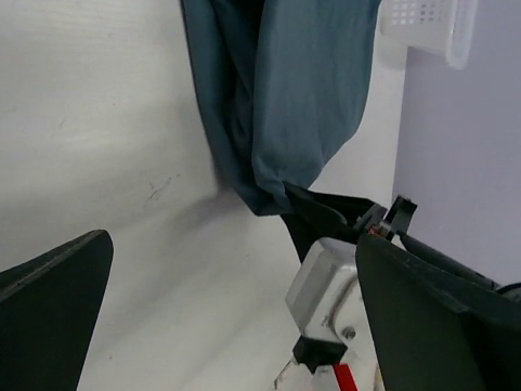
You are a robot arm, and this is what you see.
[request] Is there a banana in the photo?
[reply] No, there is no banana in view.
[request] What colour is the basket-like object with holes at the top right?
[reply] White
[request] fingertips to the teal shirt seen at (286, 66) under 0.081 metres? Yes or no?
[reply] no
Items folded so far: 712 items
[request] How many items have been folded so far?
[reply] So far, 712 items have been folded.
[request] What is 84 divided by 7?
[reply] 12
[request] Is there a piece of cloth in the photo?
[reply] Yes, there is.
